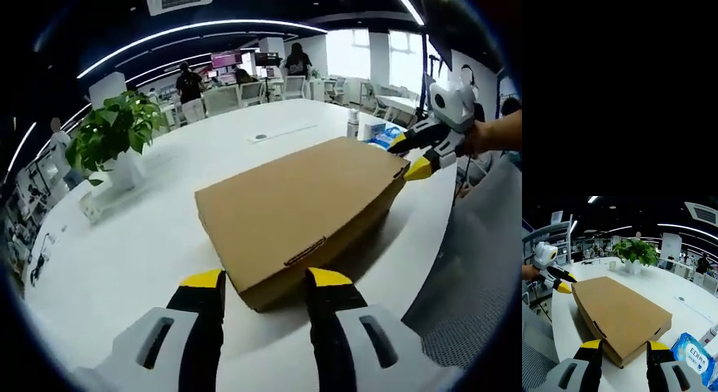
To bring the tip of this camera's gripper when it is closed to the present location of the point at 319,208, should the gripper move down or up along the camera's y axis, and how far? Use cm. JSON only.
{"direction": "up", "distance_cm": 3.7}

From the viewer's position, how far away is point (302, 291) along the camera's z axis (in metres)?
0.188

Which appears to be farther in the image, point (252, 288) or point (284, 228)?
point (284, 228)

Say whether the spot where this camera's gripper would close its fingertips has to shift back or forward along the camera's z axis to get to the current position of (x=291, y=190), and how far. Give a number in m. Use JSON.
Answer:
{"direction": "forward", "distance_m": 0.058}

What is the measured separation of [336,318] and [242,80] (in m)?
2.962

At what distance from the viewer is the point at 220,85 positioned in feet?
9.650

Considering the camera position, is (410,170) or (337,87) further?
(337,87)

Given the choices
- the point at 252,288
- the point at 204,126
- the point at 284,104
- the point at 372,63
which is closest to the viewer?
the point at 252,288

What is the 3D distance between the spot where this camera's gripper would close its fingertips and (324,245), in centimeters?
5.0

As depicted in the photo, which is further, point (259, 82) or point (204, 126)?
point (259, 82)

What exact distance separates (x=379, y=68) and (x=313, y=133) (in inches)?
194.10

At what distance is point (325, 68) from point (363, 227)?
606.0 centimetres

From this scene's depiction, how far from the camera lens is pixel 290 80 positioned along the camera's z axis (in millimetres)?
2613

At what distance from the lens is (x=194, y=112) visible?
2370 mm

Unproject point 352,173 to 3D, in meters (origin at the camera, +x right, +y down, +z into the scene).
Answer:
(0.106, -0.025, 0.193)

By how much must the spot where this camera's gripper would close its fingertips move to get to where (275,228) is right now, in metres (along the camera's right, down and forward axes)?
(0.010, -0.021, 0.020)

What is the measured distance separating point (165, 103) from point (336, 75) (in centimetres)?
533.4

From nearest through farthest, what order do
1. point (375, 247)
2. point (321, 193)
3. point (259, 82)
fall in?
point (321, 193), point (375, 247), point (259, 82)

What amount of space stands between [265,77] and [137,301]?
4.211 metres

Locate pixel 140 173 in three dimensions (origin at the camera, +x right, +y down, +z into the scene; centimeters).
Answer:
(-41.0, -6.6, 44.9)

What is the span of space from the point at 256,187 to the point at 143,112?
498 millimetres

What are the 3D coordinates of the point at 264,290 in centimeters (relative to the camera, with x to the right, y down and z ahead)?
(-0.1, 7.2, 11.4)

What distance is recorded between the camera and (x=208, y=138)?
2.130 ft

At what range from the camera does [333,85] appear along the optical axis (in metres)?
3.777

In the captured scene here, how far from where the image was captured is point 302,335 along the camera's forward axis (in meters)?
0.144

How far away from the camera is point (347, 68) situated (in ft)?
12.303

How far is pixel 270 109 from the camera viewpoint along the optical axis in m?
0.944
